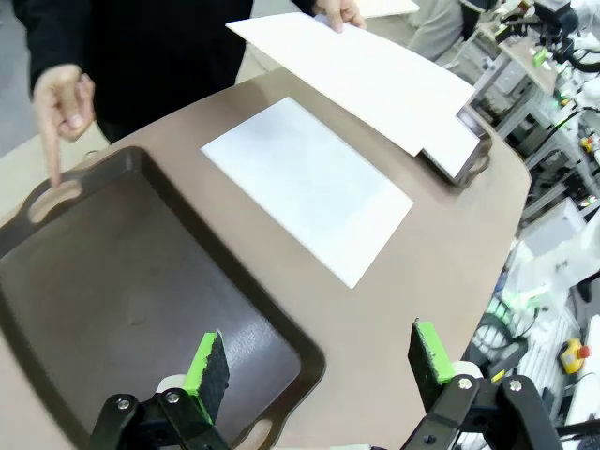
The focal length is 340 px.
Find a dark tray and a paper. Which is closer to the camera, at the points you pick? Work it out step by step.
Dark tray: pixel (115, 285), depth ≈ 35.7 cm
Paper: pixel (315, 185), depth ≈ 52.4 cm
Comparison: 35.7 < 52.4
Answer: dark tray
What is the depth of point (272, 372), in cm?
37.2
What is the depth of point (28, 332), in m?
0.29
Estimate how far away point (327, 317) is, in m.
0.43
